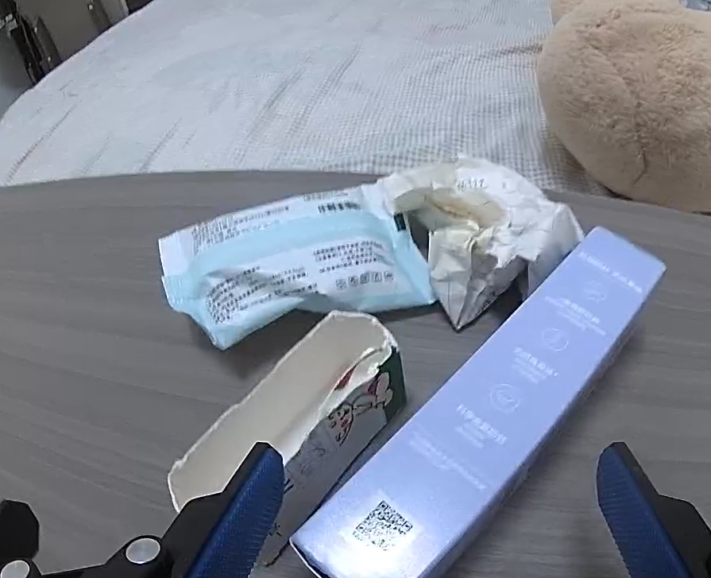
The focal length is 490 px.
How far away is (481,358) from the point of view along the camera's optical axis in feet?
0.436

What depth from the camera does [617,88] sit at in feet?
0.911

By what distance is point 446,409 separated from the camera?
12.5cm

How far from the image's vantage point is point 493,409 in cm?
12.3

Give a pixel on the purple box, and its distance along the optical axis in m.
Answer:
(478, 420), 0.122 m

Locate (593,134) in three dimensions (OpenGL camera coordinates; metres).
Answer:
(0.168, 0.117, -0.315)

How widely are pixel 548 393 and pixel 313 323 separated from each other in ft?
0.360

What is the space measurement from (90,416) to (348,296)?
0.424 feet

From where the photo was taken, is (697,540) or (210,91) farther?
(210,91)

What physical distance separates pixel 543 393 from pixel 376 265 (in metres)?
0.090

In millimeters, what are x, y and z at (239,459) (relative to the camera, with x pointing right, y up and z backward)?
(-35, -48, -133)

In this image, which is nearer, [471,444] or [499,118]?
[471,444]

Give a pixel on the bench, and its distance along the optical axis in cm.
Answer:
(40, 351), 22.2 cm

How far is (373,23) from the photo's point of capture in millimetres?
719

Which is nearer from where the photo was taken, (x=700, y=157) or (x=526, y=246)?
(x=526, y=246)

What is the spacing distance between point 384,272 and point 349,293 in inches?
0.65

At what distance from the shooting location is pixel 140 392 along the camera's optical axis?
19.6 cm

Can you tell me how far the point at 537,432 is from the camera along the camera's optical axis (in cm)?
11.7

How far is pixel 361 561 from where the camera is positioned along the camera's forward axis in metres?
0.103
